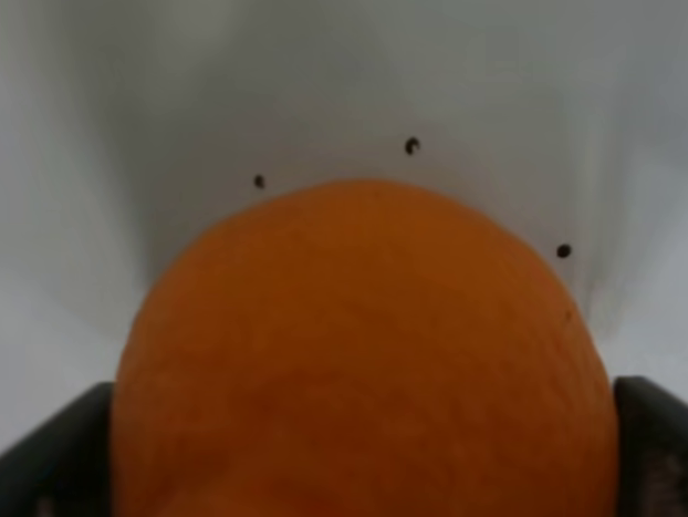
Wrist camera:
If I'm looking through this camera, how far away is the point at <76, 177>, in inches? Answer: 5.6 inches.
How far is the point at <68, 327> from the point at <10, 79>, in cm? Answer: 5.5 centimeters.
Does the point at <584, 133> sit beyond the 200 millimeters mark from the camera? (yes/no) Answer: No.
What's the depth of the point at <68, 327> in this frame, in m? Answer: 0.152 meters.
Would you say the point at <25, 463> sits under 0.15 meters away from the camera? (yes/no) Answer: Yes.
